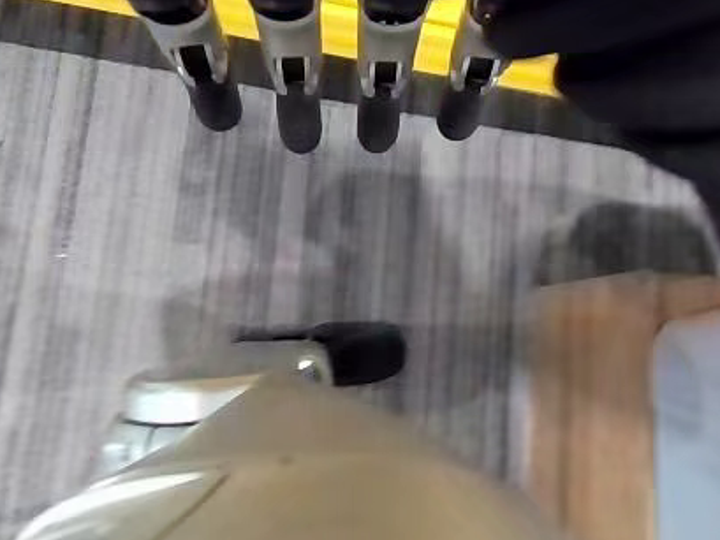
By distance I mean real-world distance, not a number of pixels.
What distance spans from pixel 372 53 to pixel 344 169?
1.558ft

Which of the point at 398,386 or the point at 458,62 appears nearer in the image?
the point at 458,62

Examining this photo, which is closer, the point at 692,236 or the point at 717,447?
the point at 717,447

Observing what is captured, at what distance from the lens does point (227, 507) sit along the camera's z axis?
5.56 inches

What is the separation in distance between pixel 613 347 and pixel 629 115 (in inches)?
21.21

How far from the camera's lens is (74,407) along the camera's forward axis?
520mm

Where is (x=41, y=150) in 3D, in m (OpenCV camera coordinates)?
(-0.331, -0.124, 0.553)

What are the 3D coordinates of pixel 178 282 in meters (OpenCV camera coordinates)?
(-0.188, 0.014, 0.560)

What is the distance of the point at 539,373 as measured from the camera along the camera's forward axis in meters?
0.614

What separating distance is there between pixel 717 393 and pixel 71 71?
66.1 centimetres

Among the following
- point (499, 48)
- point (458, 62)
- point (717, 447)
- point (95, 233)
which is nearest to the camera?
point (499, 48)

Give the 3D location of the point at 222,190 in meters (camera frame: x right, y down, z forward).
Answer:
(-0.147, -0.085, 0.582)

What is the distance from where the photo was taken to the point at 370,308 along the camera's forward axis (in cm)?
59.7

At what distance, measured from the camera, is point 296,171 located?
1.964ft

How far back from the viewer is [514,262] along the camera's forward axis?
62.8 cm

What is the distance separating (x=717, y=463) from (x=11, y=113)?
705 millimetres

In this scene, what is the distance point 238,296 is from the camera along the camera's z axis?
57.0cm

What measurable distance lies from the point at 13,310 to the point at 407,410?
412mm

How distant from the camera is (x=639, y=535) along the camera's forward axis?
18.99 inches

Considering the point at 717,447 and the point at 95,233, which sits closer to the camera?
the point at 717,447

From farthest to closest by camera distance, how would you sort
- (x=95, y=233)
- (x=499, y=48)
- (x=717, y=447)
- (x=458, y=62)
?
(x=95, y=233)
(x=717, y=447)
(x=458, y=62)
(x=499, y=48)

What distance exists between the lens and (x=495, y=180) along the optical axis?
2.088ft

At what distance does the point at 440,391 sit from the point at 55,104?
0.511 metres
